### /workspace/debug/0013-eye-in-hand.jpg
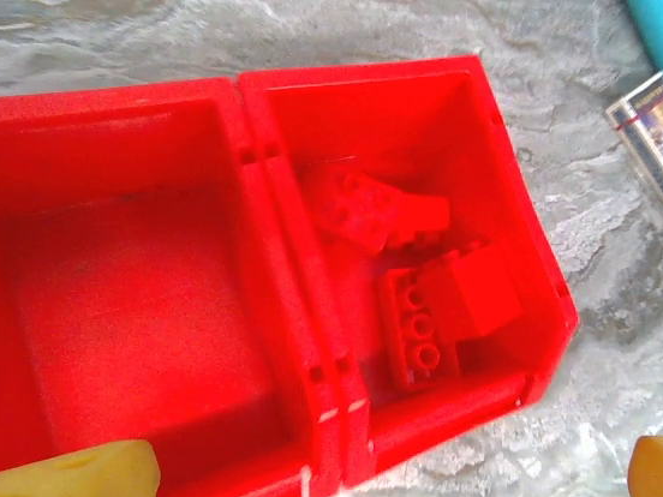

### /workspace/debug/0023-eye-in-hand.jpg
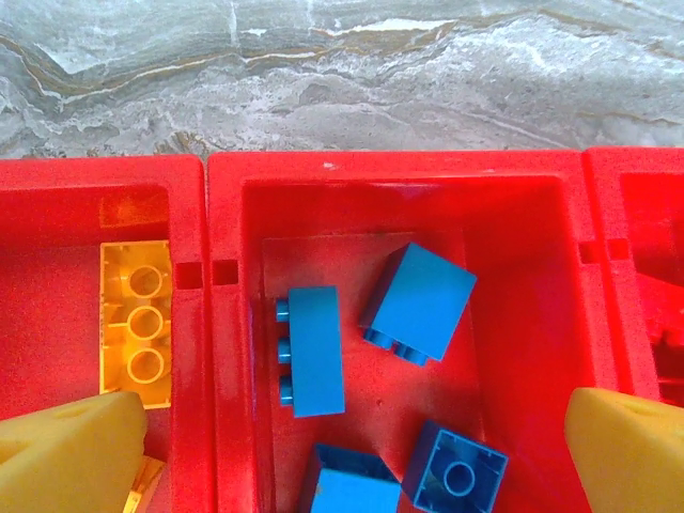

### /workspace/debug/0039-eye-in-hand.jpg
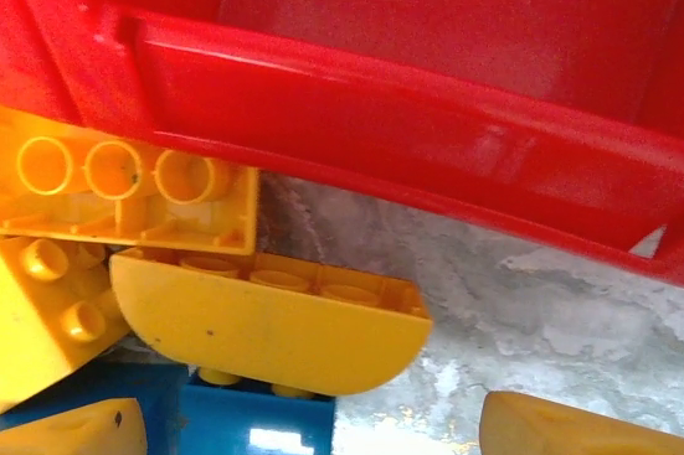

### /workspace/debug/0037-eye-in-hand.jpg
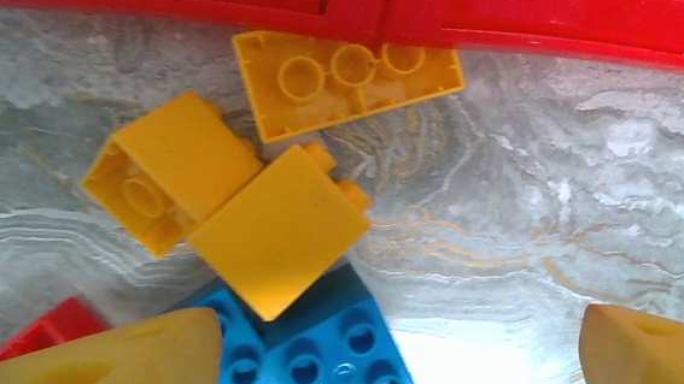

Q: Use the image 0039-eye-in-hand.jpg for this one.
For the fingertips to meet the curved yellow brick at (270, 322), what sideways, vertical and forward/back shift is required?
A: left 8 millimetres, then up 17 millimetres, then forward 8 millimetres
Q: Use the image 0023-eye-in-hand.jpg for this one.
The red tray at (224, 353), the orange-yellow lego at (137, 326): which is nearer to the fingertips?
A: the red tray
